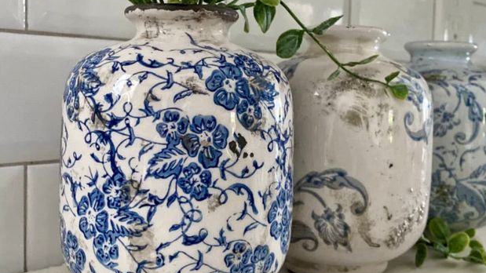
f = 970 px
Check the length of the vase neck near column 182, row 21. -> 70 mm
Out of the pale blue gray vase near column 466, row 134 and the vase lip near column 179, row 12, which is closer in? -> the vase lip
